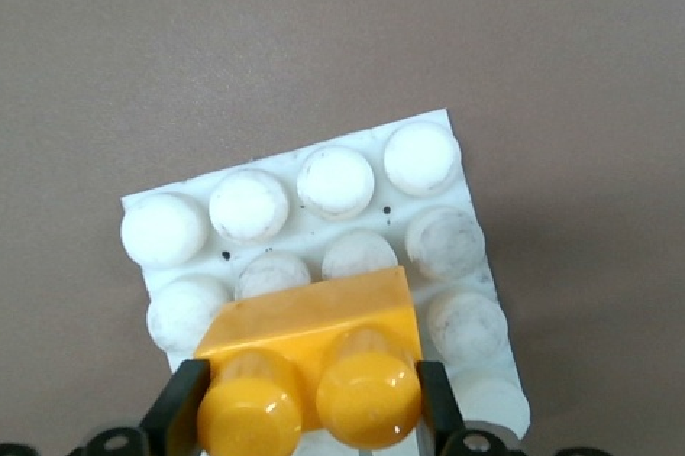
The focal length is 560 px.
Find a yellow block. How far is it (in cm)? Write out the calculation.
Pixel: (319, 355)
Edges: (206, 394), (420, 350)
Span in pixels = sqrt((420 - 206)**2 + (394 - 350)**2) = 218 px
Physical span ~ 5.6 cm
Depth = focal length * physical span / span in pixels = 560 * 5.6 / 218 = 14.4 cm
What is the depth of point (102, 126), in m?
0.215
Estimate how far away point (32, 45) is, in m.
0.213
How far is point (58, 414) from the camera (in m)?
0.218
